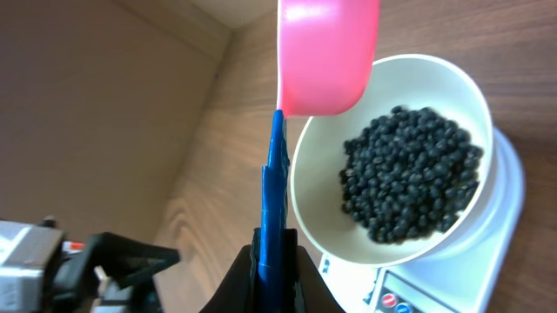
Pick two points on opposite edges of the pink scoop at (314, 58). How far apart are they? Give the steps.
Real span ≈ 3.8 cm
Edges: (278, 58), (372, 58)
Apparent span = 372 − 278 = 94 px
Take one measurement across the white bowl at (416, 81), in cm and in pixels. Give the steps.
Real span ≈ 15.8 cm
Edges: (312, 240), (480, 92)
Apparent span = √((480 − 312)² + (240 − 92)²) = 224 px
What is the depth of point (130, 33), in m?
0.77
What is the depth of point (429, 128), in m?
0.24
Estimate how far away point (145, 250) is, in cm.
27.8
